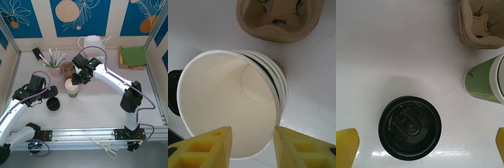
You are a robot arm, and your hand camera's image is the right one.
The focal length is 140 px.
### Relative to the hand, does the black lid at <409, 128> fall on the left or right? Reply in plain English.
The lateral correction needed for the black lid at <409, 128> is to the left.

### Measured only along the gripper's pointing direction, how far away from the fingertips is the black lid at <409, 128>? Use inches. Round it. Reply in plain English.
Along where the gripper points, the separation between its tips and the black lid at <409, 128> is 4 inches.

